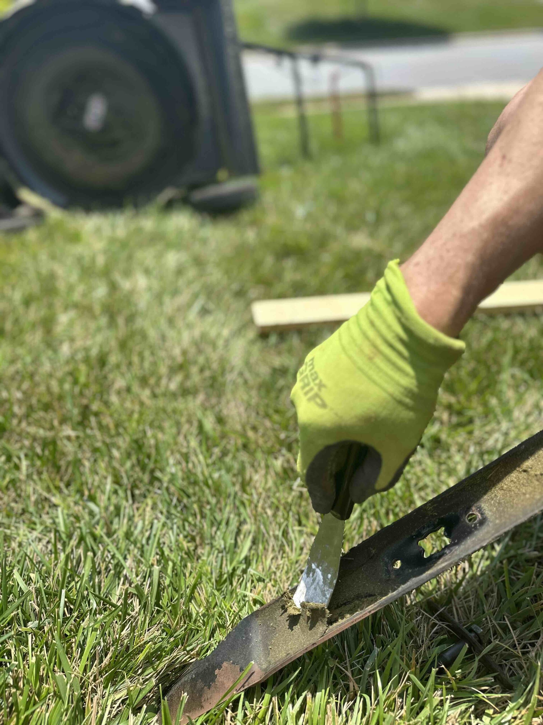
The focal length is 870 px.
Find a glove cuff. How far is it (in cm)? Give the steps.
Pixel: (400, 342)
Edge pixels: (372, 293), (433, 402)
Size in the image = sqrt((433 - 372)^2 + (402 - 293)^2) = 125 px
True size ≈ 8.1 cm
Depth = focal length * true size / size in the image = 870 * 8.1 / 125 = 56.4 cm
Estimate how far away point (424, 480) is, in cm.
82.5
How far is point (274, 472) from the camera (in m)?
0.840
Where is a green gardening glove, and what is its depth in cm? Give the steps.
Pixel: (369, 394)
Edge pixels: (319, 511), (397, 263)
Size in the image = sqrt((397 - 319)^2 + (511 - 263)^2) = 260 px
True size ≈ 17.2 cm
Depth = focal length * true size / size in the image = 870 * 17.2 / 260 = 57.6 cm
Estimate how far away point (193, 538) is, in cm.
77.2
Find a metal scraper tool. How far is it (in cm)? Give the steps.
Pixel: (329, 539)
Edge pixels: (311, 603), (357, 445)
Size in the image = sqrt((357 - 311)^2 + (603 - 445)^2) = 165 px
True size ≈ 12.5 cm
Depth = focal length * true size / size in the image = 870 * 12.5 / 165 = 65.9 cm
